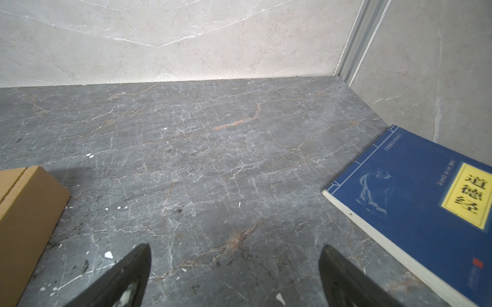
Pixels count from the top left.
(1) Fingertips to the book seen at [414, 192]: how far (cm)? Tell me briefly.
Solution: About 22.4 centimetres.
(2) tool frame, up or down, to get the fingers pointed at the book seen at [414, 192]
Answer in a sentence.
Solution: The gripper should go down.
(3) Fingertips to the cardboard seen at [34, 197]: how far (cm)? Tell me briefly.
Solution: About 20.2 centimetres.
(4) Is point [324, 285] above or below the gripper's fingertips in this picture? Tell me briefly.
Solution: Point [324, 285] appears below the gripper's fingertips in the picture.
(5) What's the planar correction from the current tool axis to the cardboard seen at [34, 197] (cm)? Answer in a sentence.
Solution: Go 18.9 centimetres left and 2.1 centimetres down.
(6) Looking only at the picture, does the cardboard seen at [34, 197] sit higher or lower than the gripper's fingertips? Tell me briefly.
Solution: The cardboard seen at [34, 197] is higher in the picture.
